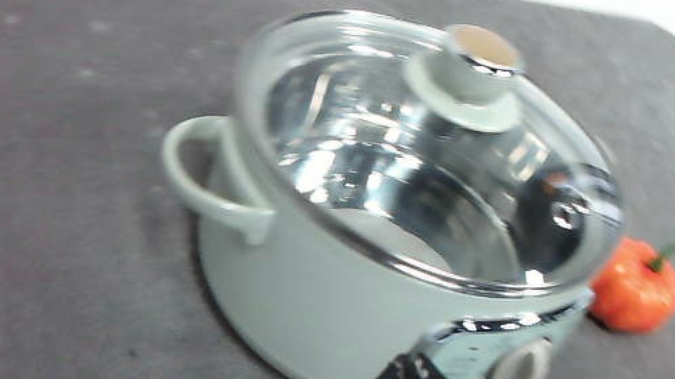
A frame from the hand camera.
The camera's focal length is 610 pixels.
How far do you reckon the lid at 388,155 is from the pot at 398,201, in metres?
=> 0.040
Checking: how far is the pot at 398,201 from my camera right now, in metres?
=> 0.487
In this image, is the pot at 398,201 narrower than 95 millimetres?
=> No
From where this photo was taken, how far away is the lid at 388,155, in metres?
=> 0.466
